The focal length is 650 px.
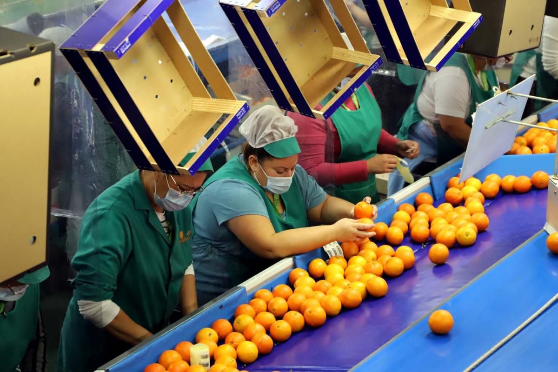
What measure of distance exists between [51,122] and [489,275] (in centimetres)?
192

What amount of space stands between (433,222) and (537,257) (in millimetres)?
681

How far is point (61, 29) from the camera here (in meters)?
2.63

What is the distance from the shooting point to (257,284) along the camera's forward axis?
120 inches

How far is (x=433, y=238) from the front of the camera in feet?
11.3

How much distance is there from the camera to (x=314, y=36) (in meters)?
2.77

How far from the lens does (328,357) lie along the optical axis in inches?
101

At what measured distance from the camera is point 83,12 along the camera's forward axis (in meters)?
2.75

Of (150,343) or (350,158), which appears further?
(350,158)

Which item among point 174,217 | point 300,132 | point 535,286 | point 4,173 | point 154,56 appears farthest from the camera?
point 300,132

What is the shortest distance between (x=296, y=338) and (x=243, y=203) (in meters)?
0.83

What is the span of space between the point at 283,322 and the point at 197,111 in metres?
0.98

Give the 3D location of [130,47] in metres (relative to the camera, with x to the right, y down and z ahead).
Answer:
(-0.46, -0.43, 2.03)

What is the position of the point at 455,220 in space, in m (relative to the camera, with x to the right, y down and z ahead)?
(0.94, 0.19, 3.49)

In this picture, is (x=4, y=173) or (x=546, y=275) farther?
(x=546, y=275)

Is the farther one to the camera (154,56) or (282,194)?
(282,194)

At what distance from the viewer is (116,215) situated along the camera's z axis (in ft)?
9.67

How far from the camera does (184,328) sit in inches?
106

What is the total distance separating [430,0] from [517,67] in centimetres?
357

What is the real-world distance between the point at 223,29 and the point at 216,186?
1.03 meters

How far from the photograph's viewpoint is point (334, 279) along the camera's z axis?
3062 millimetres

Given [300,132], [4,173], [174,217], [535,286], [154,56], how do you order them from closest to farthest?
1. [4,173]
2. [154,56]
3. [535,286]
4. [174,217]
5. [300,132]

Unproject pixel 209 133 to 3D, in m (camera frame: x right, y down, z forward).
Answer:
(-0.42, -0.32, 3.94)
